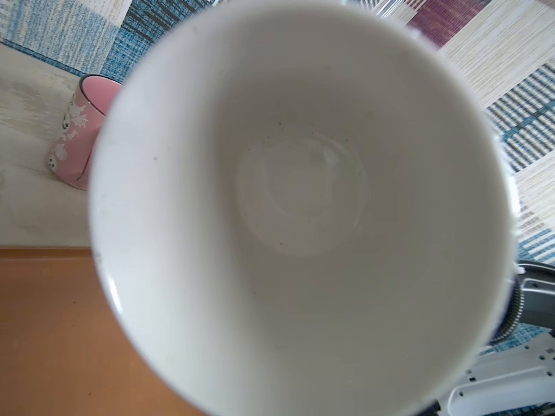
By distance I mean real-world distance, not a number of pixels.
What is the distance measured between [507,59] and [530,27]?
7.2 cm

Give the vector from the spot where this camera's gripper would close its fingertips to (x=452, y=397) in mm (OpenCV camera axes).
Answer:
(264, 216, 266)

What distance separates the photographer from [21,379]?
18.2 centimetres

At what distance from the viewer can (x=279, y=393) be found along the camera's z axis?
0.068m

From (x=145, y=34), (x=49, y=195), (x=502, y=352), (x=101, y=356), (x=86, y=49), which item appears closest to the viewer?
(x=101, y=356)

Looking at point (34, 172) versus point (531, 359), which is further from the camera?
point (531, 359)

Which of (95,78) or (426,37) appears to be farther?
(426,37)

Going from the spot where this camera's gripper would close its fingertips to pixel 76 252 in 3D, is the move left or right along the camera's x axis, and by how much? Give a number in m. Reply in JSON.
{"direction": "left", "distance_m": 0.219}

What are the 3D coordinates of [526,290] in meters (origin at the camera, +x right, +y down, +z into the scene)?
(0.277, 0.085, 0.269)

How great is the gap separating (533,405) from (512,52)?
27.36 inches

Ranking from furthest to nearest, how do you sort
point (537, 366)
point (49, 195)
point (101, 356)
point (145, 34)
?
point (145, 34)
point (537, 366)
point (49, 195)
point (101, 356)

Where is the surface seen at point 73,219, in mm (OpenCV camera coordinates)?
(-248, 13, 279)

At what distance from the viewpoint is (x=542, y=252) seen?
21.69 inches

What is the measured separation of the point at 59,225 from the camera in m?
0.264

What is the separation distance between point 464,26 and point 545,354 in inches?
28.43

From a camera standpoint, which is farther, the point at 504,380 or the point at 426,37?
the point at 426,37

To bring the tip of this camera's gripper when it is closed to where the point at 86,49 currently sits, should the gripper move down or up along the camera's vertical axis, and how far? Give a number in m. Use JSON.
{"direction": "up", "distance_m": 0.334}

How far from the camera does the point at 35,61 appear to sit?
0.370 metres

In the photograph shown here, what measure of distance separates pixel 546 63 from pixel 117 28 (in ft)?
3.092

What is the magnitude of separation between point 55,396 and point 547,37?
1.024 metres

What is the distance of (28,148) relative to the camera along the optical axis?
28.5cm

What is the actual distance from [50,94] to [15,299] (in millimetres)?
316

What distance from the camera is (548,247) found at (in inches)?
21.50

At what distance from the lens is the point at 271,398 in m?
0.067

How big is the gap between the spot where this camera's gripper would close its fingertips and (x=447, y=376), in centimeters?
5.9

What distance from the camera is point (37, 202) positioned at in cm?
25.9

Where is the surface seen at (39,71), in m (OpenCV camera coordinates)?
(-0.388, -0.209, 0.364)
